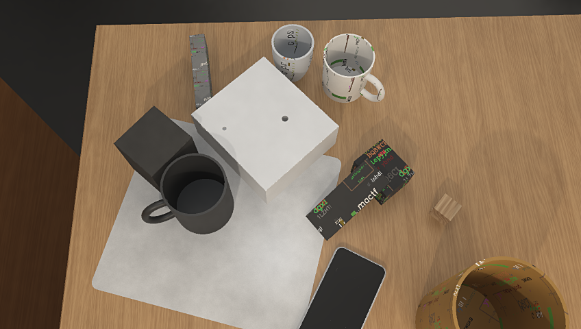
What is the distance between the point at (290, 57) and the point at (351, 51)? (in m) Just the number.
0.097
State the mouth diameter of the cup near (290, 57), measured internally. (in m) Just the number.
0.055
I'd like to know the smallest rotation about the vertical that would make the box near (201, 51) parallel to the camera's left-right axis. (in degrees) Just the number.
82
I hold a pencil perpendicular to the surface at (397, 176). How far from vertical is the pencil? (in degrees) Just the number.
0
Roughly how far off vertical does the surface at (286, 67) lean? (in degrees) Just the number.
3
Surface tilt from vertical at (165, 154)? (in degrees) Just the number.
90
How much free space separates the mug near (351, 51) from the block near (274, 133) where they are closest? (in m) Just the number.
0.045
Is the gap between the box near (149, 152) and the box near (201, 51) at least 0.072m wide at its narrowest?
no
